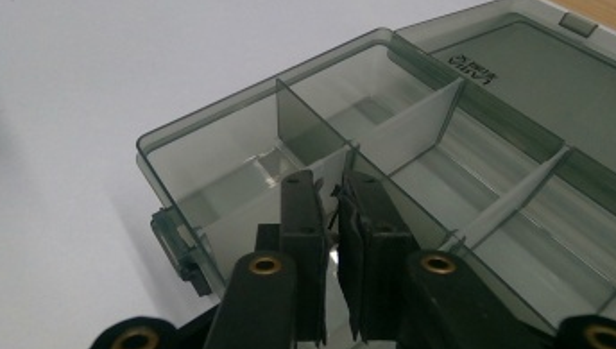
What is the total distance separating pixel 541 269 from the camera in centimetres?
16.0

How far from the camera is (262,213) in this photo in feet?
0.391

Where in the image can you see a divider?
(314, 133)

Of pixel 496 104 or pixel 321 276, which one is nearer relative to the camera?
pixel 321 276

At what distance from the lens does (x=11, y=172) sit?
0.185m

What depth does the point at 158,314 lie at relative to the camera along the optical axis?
0.145 m

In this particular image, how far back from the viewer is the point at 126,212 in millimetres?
173

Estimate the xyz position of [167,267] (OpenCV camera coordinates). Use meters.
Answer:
(-0.058, 0.038, 0.157)

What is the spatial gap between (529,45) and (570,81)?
0.114 feet

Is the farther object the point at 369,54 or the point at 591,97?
the point at 591,97

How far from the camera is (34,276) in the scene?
0.153 meters

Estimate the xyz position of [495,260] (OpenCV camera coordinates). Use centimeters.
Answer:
(7.7, 3.5, 16.2)

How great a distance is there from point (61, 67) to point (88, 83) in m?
0.027

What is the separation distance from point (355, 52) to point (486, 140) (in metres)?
0.072

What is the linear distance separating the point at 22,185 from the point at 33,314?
6.9cm

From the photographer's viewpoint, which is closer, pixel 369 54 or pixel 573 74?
pixel 369 54

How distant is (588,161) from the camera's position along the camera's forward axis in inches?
5.58

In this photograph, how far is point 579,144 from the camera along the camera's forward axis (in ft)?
0.666
